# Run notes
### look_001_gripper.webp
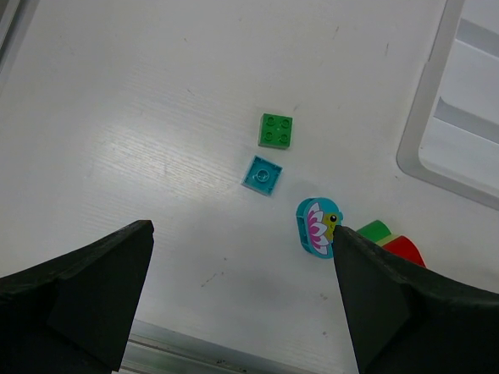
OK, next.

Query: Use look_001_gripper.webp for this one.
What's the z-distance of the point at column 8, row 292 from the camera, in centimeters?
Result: 6.9 centimeters
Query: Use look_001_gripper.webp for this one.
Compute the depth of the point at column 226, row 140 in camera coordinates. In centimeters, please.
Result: 36.0 centimeters
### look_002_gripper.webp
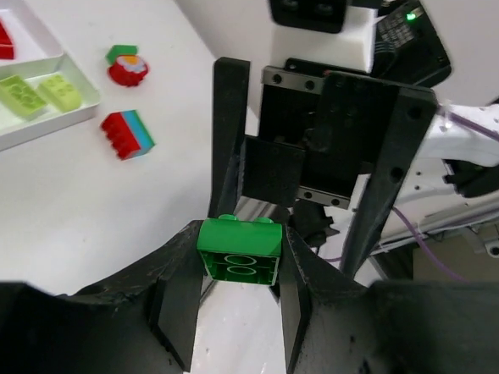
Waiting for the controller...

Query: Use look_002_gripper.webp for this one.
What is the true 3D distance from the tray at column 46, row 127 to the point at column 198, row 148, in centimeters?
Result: 27.0 centimeters
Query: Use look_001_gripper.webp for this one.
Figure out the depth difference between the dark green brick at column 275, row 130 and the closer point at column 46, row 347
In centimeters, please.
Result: 27.4 centimeters
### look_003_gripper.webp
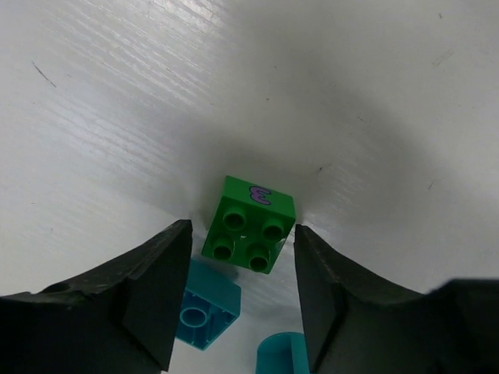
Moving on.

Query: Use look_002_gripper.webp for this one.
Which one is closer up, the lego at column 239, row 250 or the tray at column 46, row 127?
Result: the lego
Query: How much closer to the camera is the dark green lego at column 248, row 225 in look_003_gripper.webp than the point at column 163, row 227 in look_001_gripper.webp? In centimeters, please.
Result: 21.2 centimeters
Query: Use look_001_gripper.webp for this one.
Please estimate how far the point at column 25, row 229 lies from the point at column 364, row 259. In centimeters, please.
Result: 34.6 centimeters
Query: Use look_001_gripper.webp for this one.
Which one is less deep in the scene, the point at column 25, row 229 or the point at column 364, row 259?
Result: the point at column 364, row 259
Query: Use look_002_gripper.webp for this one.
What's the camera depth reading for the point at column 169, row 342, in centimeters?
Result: 8.3 centimeters
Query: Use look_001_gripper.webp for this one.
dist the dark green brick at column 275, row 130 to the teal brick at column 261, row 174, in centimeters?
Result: 4.9 centimeters
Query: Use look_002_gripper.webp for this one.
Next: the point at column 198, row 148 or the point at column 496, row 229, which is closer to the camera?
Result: the point at column 198, row 148
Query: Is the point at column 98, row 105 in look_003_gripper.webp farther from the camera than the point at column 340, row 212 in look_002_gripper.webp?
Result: no
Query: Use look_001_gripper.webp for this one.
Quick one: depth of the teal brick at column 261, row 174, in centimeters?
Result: 34.8 centimeters
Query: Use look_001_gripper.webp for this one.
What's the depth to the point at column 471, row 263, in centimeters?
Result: 38.7 centimeters
